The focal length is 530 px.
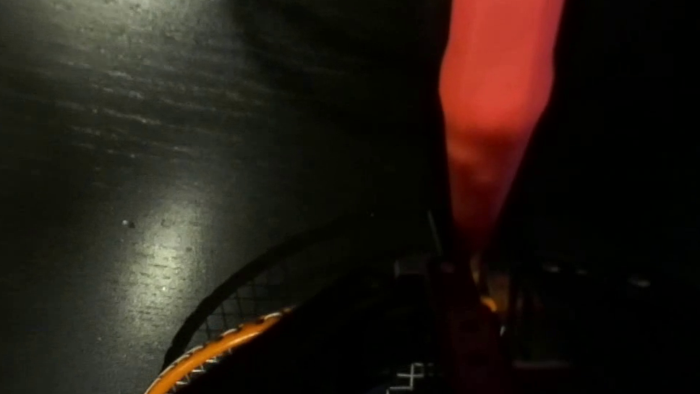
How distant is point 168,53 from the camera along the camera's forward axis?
0.546ft

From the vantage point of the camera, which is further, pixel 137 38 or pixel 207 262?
pixel 207 262

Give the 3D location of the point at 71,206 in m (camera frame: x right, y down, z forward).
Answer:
(-0.103, 0.003, 0.202)

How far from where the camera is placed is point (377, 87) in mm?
167

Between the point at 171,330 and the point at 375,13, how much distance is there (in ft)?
0.53

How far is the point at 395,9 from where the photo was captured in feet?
0.50

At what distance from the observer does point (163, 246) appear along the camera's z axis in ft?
0.69

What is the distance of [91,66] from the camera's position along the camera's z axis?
6.71 inches

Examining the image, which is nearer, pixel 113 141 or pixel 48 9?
pixel 48 9

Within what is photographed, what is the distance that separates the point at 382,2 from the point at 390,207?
73 mm

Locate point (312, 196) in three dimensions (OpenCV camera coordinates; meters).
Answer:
(-0.013, 0.000, 0.192)

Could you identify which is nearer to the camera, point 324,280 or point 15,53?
point 15,53

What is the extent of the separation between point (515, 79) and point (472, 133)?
0.059 feet

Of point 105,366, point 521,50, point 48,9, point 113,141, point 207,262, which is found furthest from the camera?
point 105,366

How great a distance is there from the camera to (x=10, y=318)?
0.779 ft

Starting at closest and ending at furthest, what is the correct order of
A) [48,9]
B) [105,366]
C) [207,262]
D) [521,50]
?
[521,50] → [48,9] → [207,262] → [105,366]

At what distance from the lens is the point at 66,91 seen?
0.18 meters

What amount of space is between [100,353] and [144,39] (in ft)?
0.50

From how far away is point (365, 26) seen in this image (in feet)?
0.51

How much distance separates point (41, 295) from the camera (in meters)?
0.23

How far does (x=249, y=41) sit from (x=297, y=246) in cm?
8.0

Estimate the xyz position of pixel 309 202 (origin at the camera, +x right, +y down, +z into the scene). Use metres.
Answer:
(-0.015, 0.002, 0.193)
